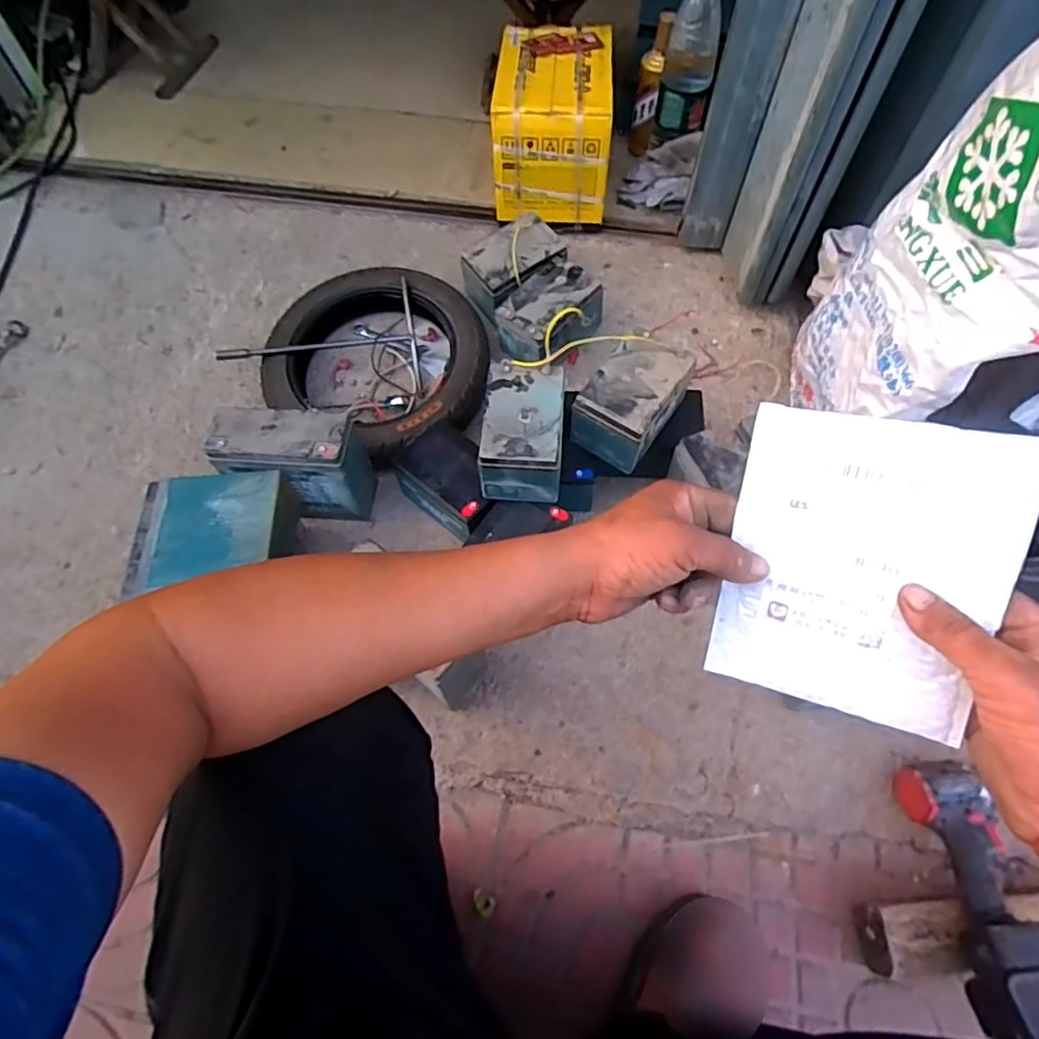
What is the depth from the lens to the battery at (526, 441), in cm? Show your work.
Opposite edges: (527, 369), (517, 502)
True size parallel to the image plane ≈ 17.1 cm
Size in the image = √((527 − 517)² + (502 − 369)²) = 133 px
Focal length ≈ 600 px
Depth = focal length × true size / size in the image = 600 × 17.1 / 133 = 77.1 cm
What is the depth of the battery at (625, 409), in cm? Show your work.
Opposite edges: (667, 347), (593, 455)
True size parallel to the image plane ≈ 17.4 cm
Size in the image = √((667 − 593)² + (455 − 347)²) = 131 px
Depth = focal length × true size / size in the image = 600 × 17.4 / 131 = 79.7 cm
